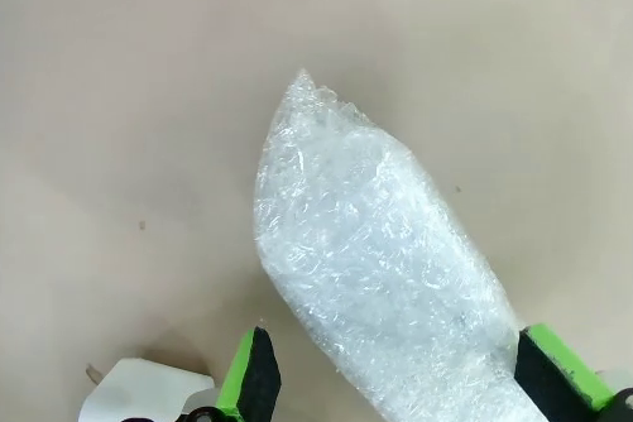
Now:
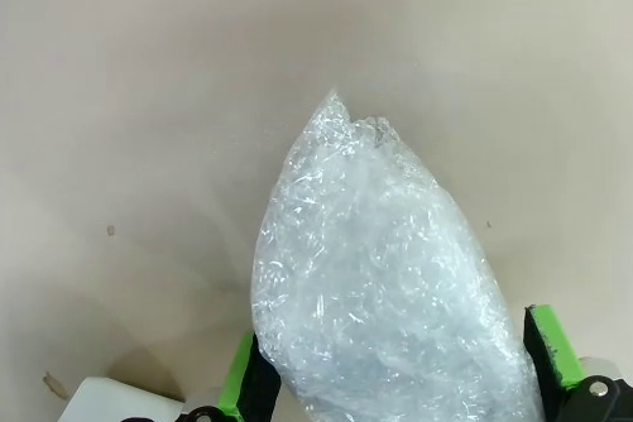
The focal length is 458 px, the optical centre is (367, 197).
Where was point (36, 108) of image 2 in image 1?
[77, 128]
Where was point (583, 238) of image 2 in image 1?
[554, 200]
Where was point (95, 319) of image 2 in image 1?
[131, 307]
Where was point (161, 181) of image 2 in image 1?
[184, 179]
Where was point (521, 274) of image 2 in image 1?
[500, 237]
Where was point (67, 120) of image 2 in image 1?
[104, 136]
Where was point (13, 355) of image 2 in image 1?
[56, 351]
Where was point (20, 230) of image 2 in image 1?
[65, 233]
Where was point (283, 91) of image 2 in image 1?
[278, 97]
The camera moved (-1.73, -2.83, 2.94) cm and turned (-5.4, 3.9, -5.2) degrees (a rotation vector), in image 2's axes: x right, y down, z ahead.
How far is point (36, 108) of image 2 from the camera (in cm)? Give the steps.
In image 1: (77, 128)
Lens distortion: too large to triangulate
Depth ~ 14.6 cm
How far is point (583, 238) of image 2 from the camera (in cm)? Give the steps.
In image 1: (554, 200)
Lens distortion: too large to triangulate
Depth ~ 18.1 cm
